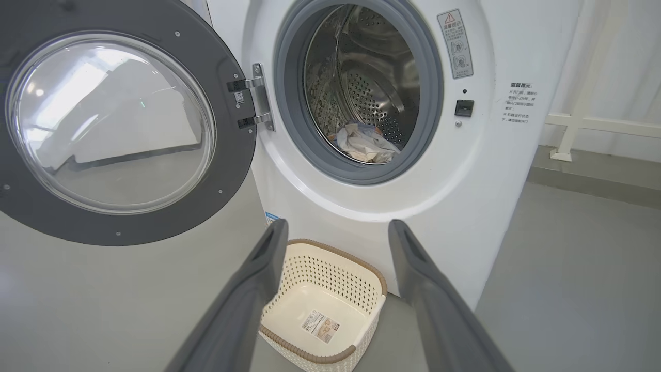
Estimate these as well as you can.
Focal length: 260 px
Prompt: Depth of the surface at (567, 294) from the viewer? [centimetres]
Response: Approximately 55.0 centimeters.

Prompt: What distance is the surface at (147, 138) from the camera at? [centimetres]
Response: Approximately 40.0 centimeters.

Prompt: Find the distance between the surface at (107, 244) and the camera. [centimetres]
Response: Approximately 44.7 centimeters.

Prompt: What's the camera's distance to the surface at (330, 152)? [centimetres]
Response: Approximately 57.7 centimeters.

